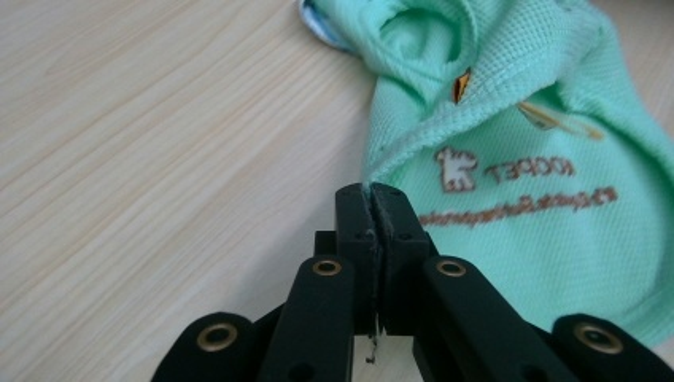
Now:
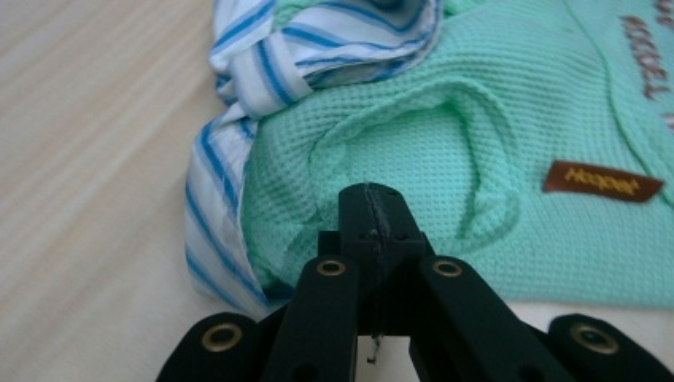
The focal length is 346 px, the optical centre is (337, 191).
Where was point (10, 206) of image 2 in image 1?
[149, 199]
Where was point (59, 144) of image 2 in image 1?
[186, 156]
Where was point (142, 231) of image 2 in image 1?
[244, 228]
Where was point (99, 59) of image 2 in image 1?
[218, 95]
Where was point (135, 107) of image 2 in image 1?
[244, 134]
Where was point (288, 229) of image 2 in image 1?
hidden
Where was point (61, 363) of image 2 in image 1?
[179, 320]
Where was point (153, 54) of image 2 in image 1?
[259, 95]
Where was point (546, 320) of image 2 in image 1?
hidden
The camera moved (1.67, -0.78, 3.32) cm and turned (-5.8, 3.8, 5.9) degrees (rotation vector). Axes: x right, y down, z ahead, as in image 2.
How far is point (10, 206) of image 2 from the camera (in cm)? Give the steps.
In image 1: (149, 199)
Lens distortion: small
With the camera's turn undone = (149, 199) rotated by (5.8, -3.8, -5.9) degrees = (118, 185)
Disparity in x = 118 - 10 = 108 px
Pixels from centre = 118 - 337 = -219 px
Depth = (focal length * move right - pixels from centre * move ahead) / disparity = (346 * 1.67 - (-219) * 3.32) / 108 = (577.82 - (-727.08)) / 108 = 1304.9 / 108 = 12.1 cm
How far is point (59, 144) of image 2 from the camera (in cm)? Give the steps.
In image 1: (186, 156)
Lens distortion: small
With the camera's turn undone = (186, 156) rotated by (5.8, -3.8, -5.9) degrees = (151, 136)
Disparity in x = 151 - 59 = 92 px
Pixels from centre = 151 - 337 = -186 px
Depth = (focal length * move right - pixels from centre * move ahead) / disparity = (346 * 1.67 - (-186) * 3.32) / 92 = (577.82 - (-617.52)) / 92 = 1195.34 / 92 = 13.0 cm
